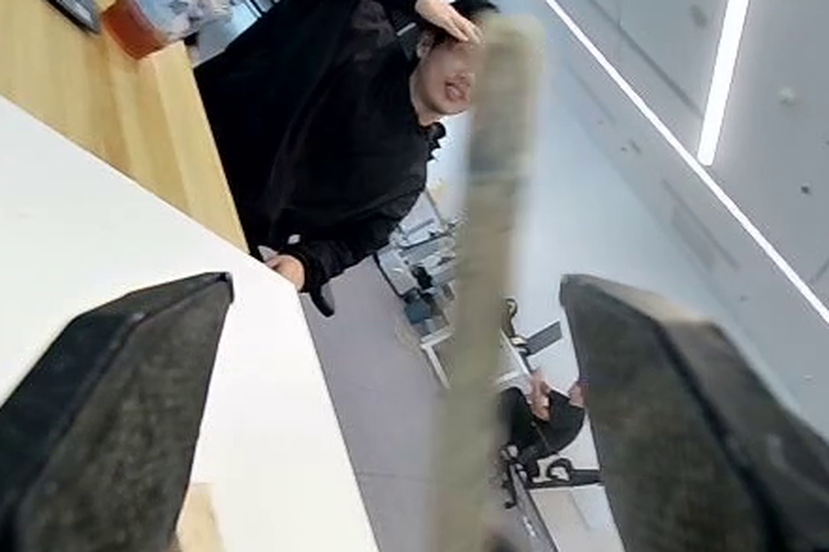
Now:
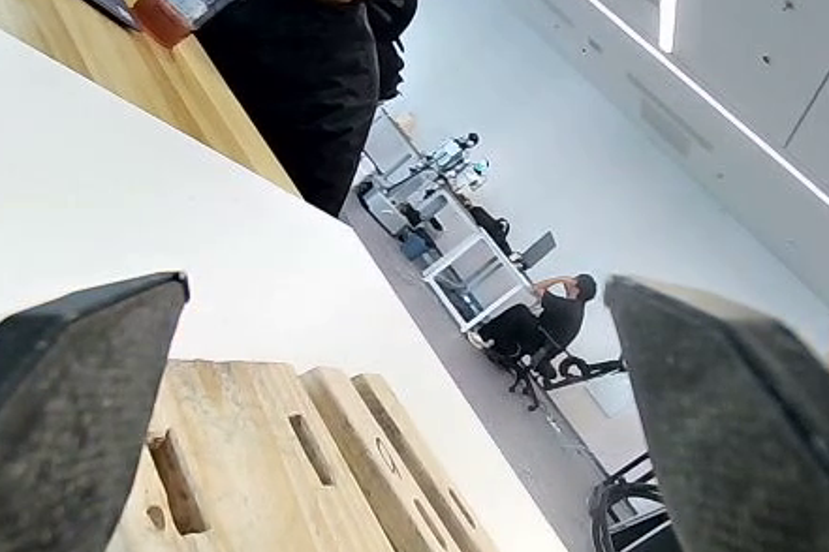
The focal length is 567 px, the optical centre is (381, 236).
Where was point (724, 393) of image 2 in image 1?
on the gripper
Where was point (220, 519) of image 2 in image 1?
out of view
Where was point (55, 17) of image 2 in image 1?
out of view
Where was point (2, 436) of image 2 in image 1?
on the gripper
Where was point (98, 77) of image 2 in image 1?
out of view
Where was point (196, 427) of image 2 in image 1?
out of view
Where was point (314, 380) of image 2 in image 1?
hidden
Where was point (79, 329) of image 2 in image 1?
on the gripper
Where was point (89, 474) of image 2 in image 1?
on the gripper
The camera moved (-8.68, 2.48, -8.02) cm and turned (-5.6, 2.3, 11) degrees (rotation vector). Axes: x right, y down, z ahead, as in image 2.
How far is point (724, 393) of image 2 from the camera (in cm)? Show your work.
Match in image 1: it moves with the camera, so can't triangulate
Depth ≈ 6.5 cm
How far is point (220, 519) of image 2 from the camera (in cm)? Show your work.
Match in image 1: out of view, so can't triangulate
Depth ≈ 19.4 cm
